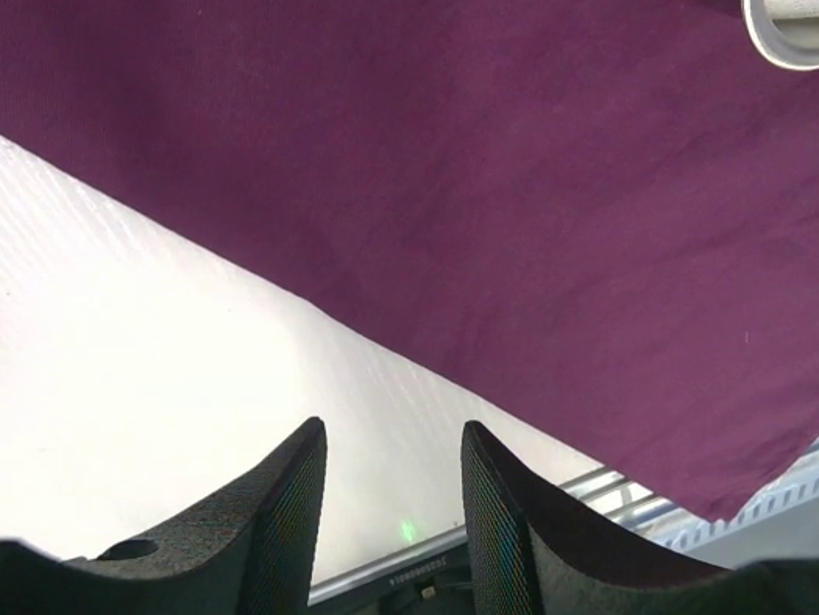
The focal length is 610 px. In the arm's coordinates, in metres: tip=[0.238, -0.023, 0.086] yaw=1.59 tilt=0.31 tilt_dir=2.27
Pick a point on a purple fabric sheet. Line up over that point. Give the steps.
Purple fabric sheet: pixel (551, 183)
Where the gripper would land: (339, 273)
Gap right in the image ≈ 0.075 m
Gap up in the image ≈ 0.026 m
Image right, in the arm's axes = (cos(yaw), sin(yaw)) = (cos(1.59), sin(1.59)) = (-0.019, 1.000)
Image up, in the arm's axes = (-sin(yaw), cos(yaw)) = (-1.000, -0.019)
Move = gap right · image right + gap up · image up = 0.075 · (-0.019, 1.000) + 0.026 · (-1.000, -0.019) = (-0.027, 0.075) m
Goal = tip + move = (0.238, -0.023) + (-0.027, 0.075) = (0.211, 0.052) m
Length of the move = √((-0.027)² + 0.075²) = 0.080 m
Lined up to begin with (within 0.02 m)? 0.080 ≥ 0.02, so no
